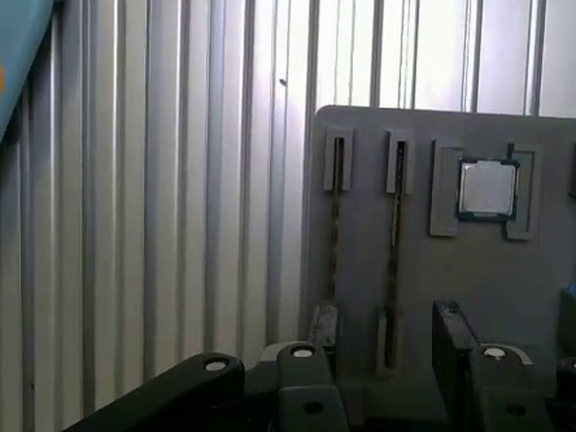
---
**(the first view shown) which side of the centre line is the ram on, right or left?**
right

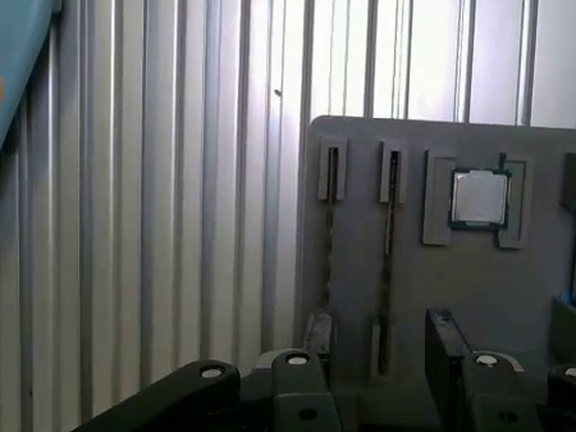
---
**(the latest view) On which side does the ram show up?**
right

